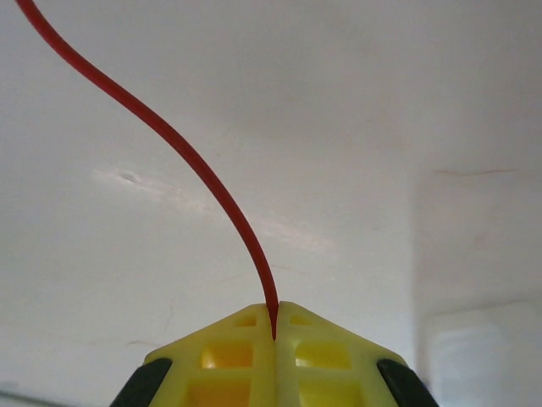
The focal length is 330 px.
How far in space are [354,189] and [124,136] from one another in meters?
0.107

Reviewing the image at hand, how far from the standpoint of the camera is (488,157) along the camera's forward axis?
14.7 centimetres

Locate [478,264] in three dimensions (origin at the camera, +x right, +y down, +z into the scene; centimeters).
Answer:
(10.7, 3.1, 16.8)

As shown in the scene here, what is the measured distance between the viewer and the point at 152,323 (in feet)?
0.620

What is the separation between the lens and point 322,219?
6.32 inches

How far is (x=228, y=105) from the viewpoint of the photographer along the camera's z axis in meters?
0.141

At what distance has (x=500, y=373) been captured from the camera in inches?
7.71

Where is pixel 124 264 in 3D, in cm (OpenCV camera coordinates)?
(-7.6, 3.2, 17.4)

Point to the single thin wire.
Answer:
[209, 179]

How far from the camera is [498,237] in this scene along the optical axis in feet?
0.532

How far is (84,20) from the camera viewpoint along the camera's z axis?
5.11 inches

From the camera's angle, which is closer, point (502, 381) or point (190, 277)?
point (190, 277)

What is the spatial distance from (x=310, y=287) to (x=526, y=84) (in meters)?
0.131

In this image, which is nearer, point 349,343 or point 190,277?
point 349,343

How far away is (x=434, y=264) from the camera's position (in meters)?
0.169

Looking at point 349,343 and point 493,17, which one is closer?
point 349,343

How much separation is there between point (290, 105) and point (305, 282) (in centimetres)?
9.0

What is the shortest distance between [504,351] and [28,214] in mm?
268
